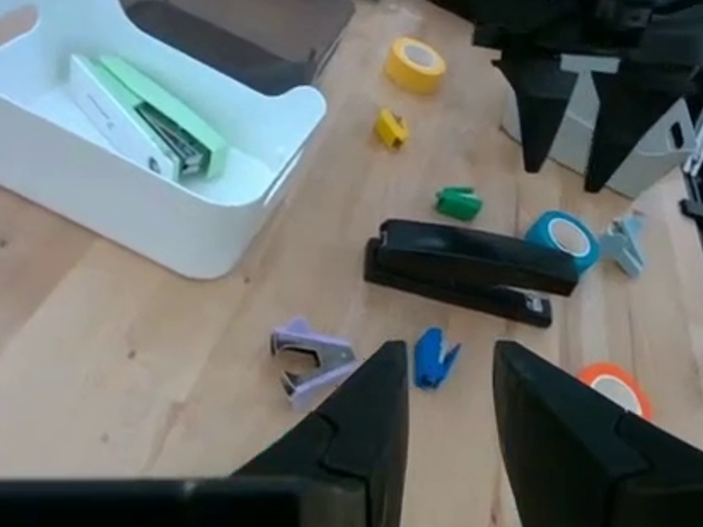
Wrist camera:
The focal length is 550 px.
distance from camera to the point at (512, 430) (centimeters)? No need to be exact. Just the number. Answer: 9
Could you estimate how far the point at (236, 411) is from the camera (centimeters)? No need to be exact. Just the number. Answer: 31
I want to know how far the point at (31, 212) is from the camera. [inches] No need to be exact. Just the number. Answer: 14
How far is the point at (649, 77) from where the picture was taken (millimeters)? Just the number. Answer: 276
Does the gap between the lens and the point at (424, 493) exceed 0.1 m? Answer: Yes.
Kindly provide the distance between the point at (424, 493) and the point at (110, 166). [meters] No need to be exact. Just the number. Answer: 0.25
